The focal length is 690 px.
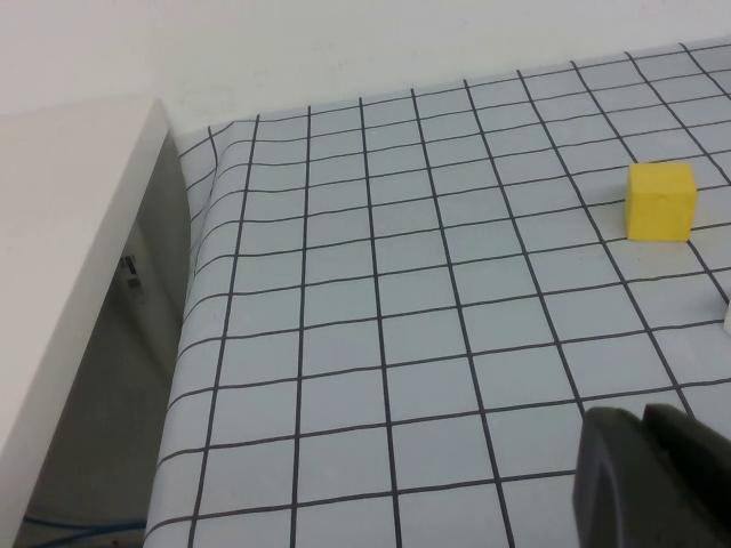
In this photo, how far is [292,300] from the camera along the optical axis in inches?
19.35

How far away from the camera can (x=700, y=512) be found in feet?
0.27

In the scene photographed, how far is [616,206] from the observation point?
52.5 centimetres

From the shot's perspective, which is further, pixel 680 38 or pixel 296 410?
pixel 680 38

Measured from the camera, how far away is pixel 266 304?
49.3 centimetres

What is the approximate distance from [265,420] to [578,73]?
49.4 cm

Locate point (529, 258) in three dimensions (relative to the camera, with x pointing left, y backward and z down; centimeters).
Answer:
(-11.3, -49.2, -1.7)

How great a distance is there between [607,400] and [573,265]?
120 millimetres

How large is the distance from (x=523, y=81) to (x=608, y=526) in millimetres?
680

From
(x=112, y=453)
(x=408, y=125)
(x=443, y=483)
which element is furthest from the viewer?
(x=112, y=453)

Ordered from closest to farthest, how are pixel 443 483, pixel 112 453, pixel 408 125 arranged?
pixel 443 483
pixel 408 125
pixel 112 453

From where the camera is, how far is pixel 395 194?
22.83 inches

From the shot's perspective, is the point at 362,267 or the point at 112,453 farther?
the point at 112,453

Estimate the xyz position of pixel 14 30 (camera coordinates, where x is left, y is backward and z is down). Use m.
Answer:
(0.340, -0.670, -0.242)

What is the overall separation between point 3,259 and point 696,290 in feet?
1.58

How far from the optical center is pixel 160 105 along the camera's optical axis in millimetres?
719

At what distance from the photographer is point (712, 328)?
41.8 centimetres

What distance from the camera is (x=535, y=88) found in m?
0.69

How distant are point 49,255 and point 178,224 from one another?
287 mm

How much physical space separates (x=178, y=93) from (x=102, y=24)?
92mm

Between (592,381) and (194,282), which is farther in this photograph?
(194,282)

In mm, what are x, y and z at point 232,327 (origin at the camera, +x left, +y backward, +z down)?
(94, -479, 31)

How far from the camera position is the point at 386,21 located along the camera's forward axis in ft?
2.22
